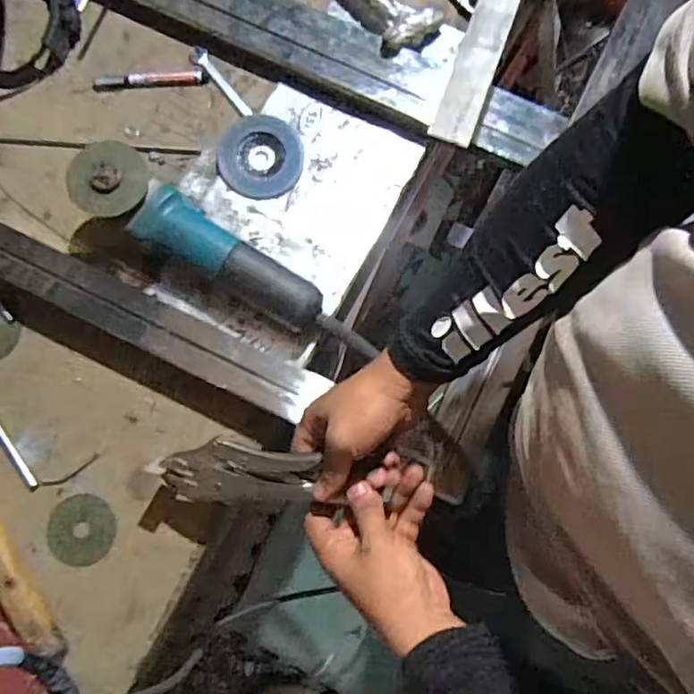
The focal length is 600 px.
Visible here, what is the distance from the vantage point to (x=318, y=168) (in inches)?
27.20

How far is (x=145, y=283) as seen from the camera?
654 millimetres

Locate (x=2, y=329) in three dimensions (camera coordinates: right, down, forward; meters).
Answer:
(-0.373, -0.019, 0.647)

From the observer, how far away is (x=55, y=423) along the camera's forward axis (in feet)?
2.077

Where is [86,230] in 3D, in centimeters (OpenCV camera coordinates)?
(-28.9, -12.9, 66.3)

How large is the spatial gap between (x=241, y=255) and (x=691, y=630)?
1.609 ft

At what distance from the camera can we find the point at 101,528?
2.012 feet

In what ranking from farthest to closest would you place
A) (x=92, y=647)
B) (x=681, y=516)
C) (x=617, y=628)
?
(x=92, y=647), (x=617, y=628), (x=681, y=516)

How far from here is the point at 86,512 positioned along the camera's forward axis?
24.25 inches

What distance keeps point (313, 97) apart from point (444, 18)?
193 mm

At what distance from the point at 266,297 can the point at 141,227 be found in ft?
0.469

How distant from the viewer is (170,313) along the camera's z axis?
0.638m

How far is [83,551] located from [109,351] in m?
0.205

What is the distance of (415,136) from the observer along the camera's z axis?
2.240 ft

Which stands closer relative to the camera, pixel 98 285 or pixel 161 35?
pixel 98 285

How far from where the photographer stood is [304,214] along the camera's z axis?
2.239 feet

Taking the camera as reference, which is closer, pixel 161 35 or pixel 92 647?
pixel 92 647

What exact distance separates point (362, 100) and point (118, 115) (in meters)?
0.283

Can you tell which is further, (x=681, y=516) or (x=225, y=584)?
(x=225, y=584)

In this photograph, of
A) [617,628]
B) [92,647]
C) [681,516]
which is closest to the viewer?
[681,516]

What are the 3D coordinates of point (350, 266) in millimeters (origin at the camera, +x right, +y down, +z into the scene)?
(3, -89, 669)

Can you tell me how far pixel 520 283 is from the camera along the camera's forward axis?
41.0 cm

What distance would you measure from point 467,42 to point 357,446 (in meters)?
0.413
